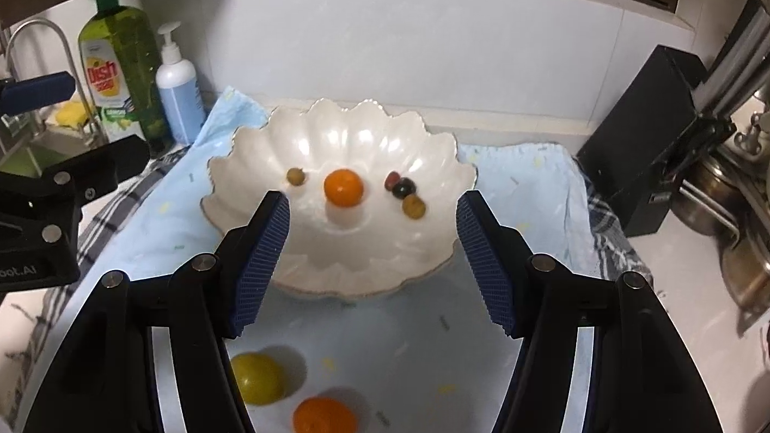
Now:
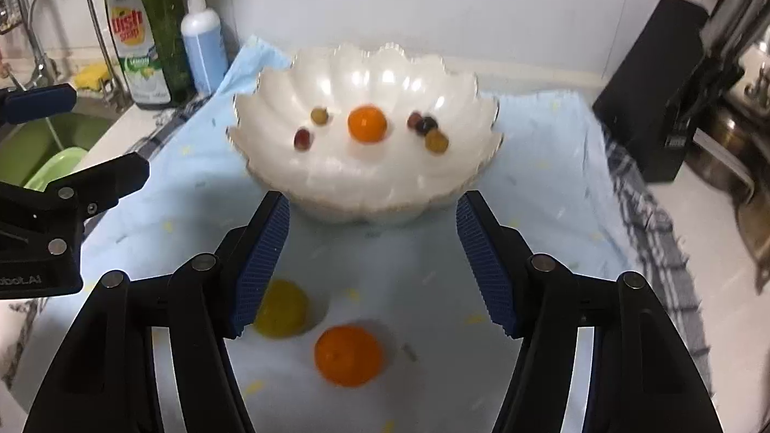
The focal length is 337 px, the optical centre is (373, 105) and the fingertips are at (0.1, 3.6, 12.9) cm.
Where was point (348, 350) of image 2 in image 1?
[324, 421]
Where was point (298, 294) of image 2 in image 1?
[275, 370]
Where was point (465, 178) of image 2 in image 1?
[443, 248]
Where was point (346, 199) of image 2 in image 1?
[321, 270]
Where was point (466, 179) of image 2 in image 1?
[444, 249]
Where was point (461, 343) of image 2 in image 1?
[434, 410]
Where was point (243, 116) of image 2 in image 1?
[219, 180]
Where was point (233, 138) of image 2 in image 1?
[208, 210]
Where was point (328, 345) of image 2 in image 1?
[305, 415]
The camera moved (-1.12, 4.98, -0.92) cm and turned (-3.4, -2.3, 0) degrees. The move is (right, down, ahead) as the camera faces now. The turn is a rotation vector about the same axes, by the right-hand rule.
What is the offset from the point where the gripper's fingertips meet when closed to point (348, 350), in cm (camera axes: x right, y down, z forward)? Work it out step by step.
Match in image 1: (324, 421)
Lens distortion: too large to triangulate
Estimated depth ≈ 17.0 cm
Right of the camera ≈ -1.5 cm
Down from the camera ≈ 15.5 cm
From the fingertips = (right, down, depth) - fingertips = (-1.5, 15.5, 17.0) - (0.1, 3.6, 12.9) = (-1.6, 11.9, 4.1) cm
Would closing now pinch that exact spot? no
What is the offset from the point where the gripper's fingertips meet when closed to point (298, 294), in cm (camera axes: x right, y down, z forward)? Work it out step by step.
Match in image 1: (275, 370)
Lens distortion: too large to triangulate
Estimated depth ≈ 20.3 cm
Right of the camera ≈ -5.2 cm
Down from the camera ≈ 13.2 cm
From the fingertips = (right, down, depth) - fingertips = (-5.2, 13.2, 20.3) - (0.1, 3.6, 12.9) = (-5.3, 9.6, 7.4) cm
Would closing now pinch that exact spot? no
